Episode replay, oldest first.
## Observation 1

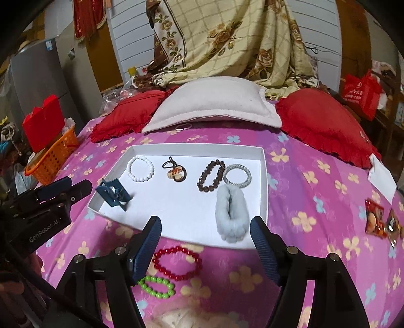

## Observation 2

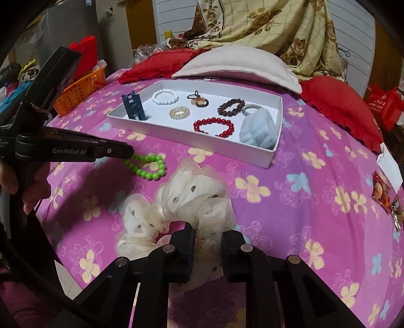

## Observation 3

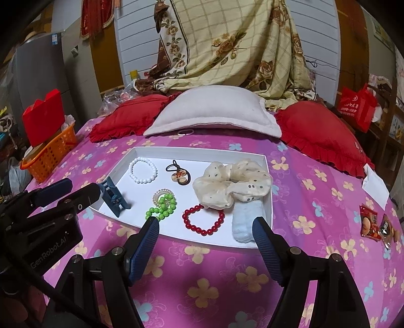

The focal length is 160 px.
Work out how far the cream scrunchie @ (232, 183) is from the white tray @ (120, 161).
28.1 cm
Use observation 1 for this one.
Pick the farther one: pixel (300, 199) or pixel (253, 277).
pixel (300, 199)
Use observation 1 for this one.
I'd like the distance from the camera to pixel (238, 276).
18.0 cm
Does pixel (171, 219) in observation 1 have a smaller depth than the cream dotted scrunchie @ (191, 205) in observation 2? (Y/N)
N
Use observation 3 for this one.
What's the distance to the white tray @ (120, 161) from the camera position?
35.2 cm
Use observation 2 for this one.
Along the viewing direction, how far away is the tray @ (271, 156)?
18.3 cm
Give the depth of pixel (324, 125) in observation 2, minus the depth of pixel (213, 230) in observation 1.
4.7 cm
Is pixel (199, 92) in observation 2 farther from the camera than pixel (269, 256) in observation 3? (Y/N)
Y
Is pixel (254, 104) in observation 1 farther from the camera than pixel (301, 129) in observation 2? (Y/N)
Y
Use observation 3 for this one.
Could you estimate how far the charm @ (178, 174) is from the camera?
33.6 cm
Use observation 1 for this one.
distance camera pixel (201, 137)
42.3 cm
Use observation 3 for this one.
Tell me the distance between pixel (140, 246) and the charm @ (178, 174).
25.9 cm
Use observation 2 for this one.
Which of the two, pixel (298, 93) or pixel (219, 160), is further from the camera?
pixel (298, 93)
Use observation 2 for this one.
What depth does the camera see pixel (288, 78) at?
34.1 cm
